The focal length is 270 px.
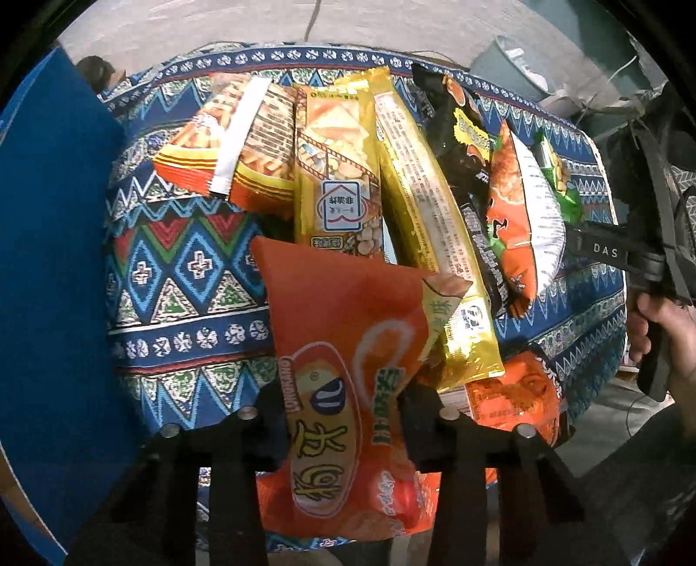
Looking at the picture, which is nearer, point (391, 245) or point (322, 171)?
point (322, 171)

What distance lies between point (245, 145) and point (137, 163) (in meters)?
0.089

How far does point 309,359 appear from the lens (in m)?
0.086

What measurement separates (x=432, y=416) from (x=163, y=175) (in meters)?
0.163

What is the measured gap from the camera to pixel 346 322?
0.294ft

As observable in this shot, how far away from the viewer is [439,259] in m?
0.123

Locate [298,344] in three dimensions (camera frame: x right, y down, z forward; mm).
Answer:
(-16, 17, 86)

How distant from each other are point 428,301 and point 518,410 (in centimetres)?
10.0

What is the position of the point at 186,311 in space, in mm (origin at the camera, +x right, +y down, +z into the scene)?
(-87, 10, 128)

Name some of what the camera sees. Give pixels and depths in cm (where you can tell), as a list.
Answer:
- large orange chip bag [343,331]: 8.9 cm
- orange-yellow bag [226,148]: 10.4 cm
- blue box [52,261]
- patterned tablecloth [182,270]: 12.8 cm
- orange-white bag [522,205]: 15.6 cm
- black pack [461,166]: 16.6 cm

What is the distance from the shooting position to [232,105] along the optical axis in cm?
9.6

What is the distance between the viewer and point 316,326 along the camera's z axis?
0.287ft

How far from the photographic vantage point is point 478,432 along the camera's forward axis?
2.69 inches

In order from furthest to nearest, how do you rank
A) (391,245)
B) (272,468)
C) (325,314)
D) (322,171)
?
(391,245), (322,171), (325,314), (272,468)

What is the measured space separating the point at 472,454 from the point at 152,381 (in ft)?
0.515

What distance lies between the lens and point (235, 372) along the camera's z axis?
136 millimetres

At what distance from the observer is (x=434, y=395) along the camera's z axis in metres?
0.090

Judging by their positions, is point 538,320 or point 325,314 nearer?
point 325,314
